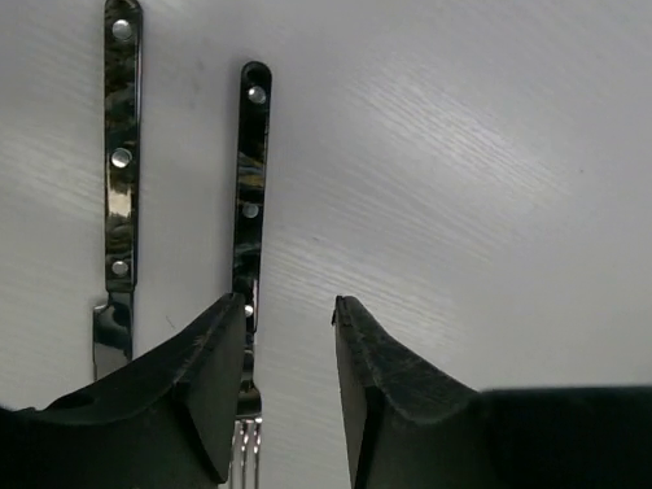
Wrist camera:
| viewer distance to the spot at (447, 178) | 9 in |
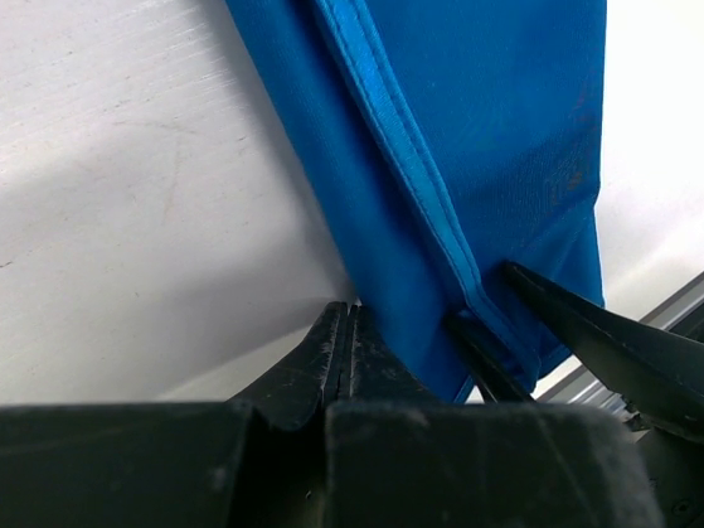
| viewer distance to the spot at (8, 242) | 4 in |
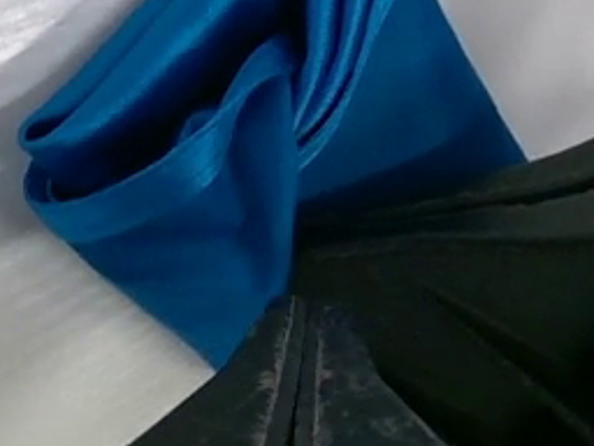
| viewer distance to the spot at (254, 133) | 6 in |
